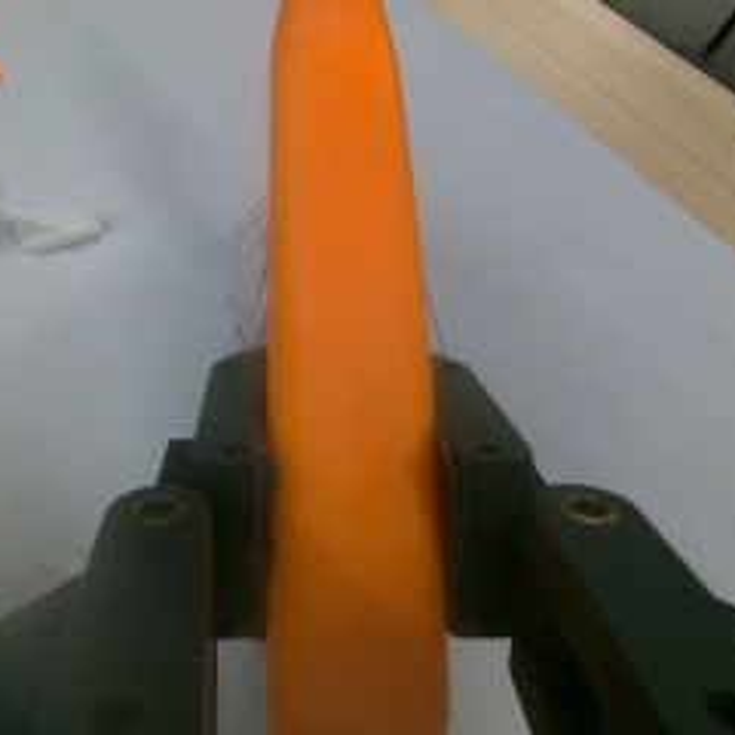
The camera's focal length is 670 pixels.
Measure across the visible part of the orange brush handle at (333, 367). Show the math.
Real size ≈ 2.1 cm
Edge pixels: (271, 367), (430, 367)
Size in pixels = 430 − 271 = 159 px
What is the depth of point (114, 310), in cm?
17.6
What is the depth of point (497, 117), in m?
0.224
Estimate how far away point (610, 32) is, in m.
0.287
